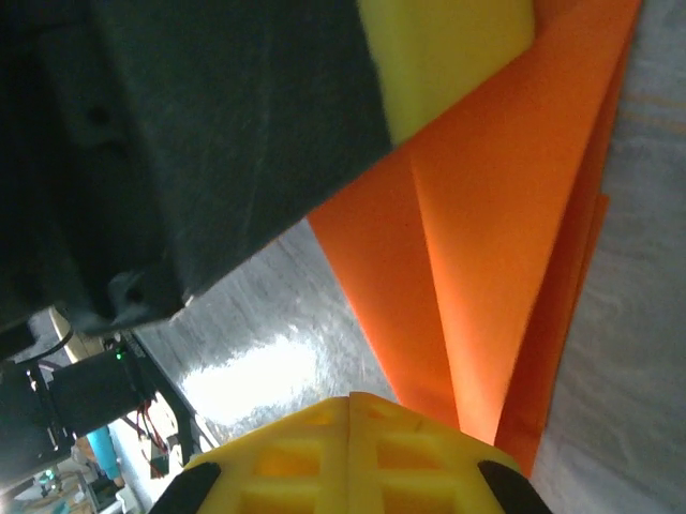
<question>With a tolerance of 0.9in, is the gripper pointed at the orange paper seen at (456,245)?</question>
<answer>No</answer>
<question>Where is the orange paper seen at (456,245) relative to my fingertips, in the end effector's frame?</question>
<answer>0.9in right, 1.3in up, 0.7in forward</answer>
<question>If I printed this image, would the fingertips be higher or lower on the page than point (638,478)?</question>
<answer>Higher</answer>
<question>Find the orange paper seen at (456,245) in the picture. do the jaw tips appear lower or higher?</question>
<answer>Lower</answer>
